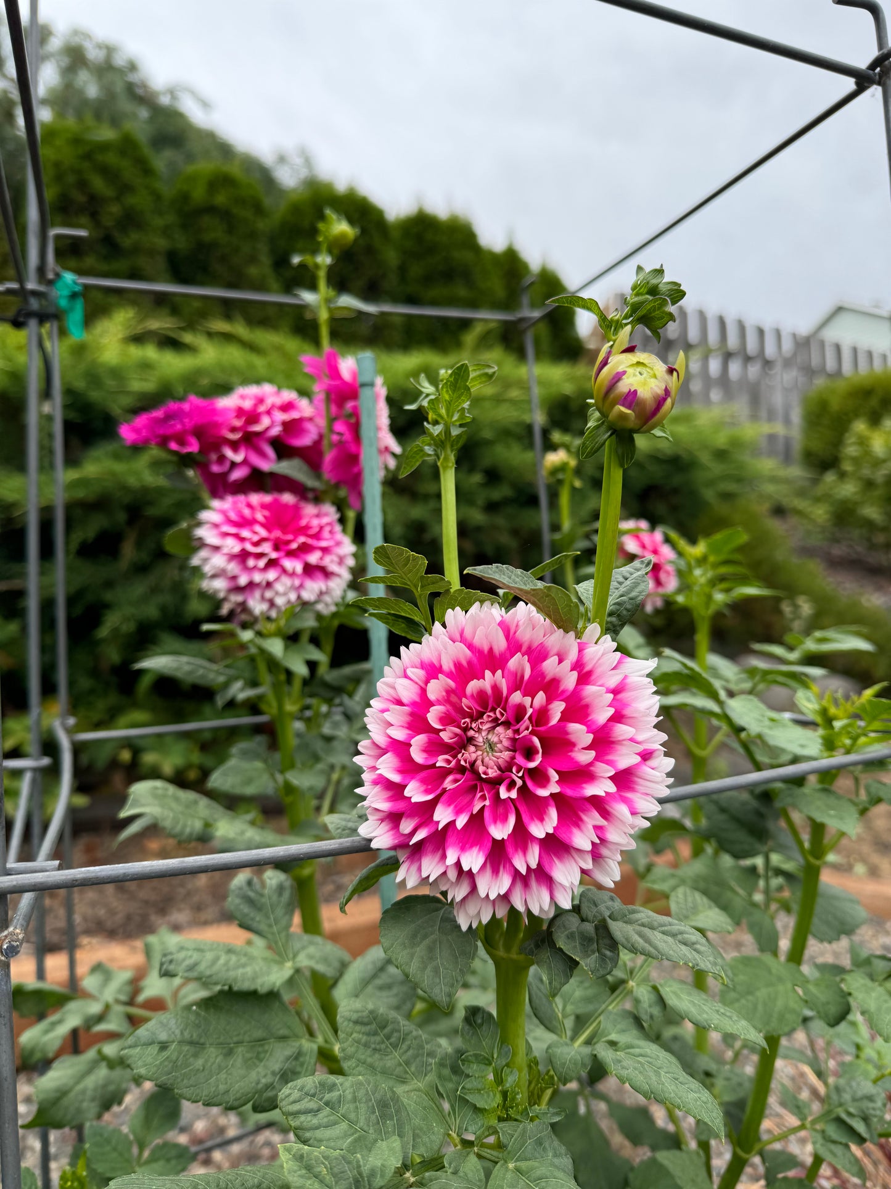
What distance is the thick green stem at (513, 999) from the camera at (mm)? 416
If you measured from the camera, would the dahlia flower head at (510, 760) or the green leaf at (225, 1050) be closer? dahlia flower head
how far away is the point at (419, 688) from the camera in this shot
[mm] 369
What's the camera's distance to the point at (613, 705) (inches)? 14.4
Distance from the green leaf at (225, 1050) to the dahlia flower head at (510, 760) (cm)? 23.8
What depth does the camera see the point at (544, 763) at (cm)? 35.9
